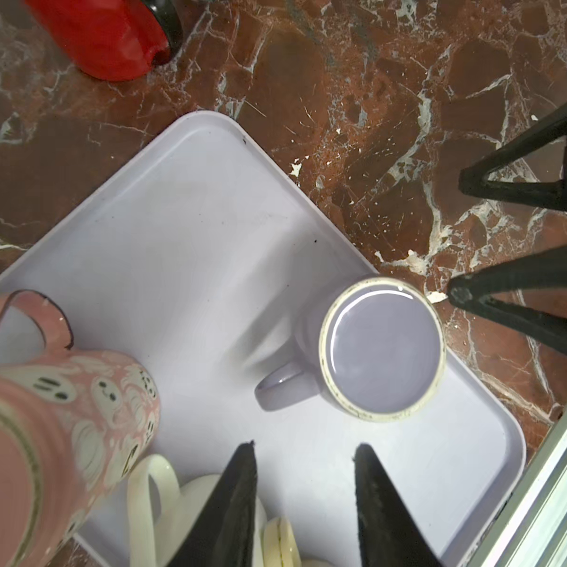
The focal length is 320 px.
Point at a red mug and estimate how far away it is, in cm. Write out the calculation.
Location: (104, 39)
Edge pixels: (54, 41), (183, 41)
Size in the image = 183 − 54 = 129 px
Real size ≈ 9.0 cm
Depth = focal length × real size / size in the image = 320 × 9.0 / 129 = 22.3 cm
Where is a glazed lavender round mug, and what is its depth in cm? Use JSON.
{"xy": [381, 348], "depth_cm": 17.7}
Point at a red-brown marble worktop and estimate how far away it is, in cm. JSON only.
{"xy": [374, 123], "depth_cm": 28.7}
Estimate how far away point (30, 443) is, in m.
0.121
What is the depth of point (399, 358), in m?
0.178
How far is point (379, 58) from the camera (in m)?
0.294
